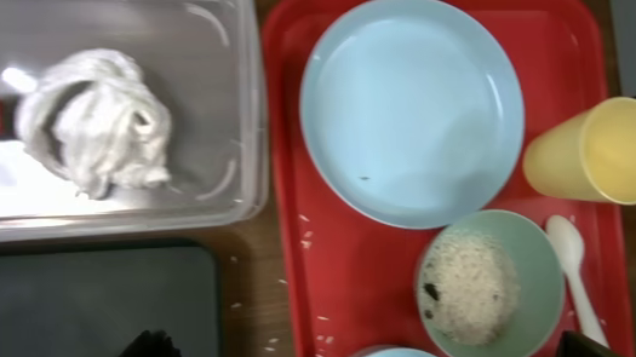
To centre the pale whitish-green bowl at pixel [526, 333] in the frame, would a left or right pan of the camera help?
right

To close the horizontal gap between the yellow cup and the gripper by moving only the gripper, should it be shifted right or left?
right

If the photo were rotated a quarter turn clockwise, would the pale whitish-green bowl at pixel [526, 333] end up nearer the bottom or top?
bottom

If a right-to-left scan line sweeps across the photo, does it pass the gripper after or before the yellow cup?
after

